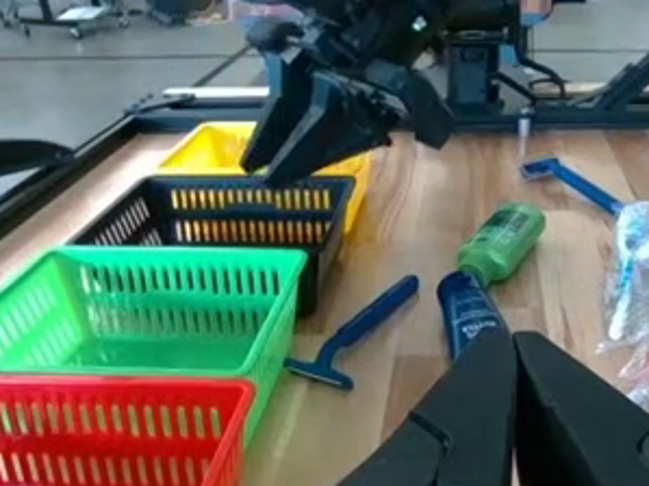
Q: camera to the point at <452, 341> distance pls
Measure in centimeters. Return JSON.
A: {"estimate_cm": 37.9}
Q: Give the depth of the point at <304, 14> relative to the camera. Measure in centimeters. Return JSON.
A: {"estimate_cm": 42.5}
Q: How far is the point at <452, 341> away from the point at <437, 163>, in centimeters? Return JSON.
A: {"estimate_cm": 31.0}
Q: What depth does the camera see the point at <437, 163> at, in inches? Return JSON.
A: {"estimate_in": 25.9}
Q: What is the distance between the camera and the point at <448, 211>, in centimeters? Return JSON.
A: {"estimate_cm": 56.0}
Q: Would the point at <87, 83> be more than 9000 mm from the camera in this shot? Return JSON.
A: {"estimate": false}
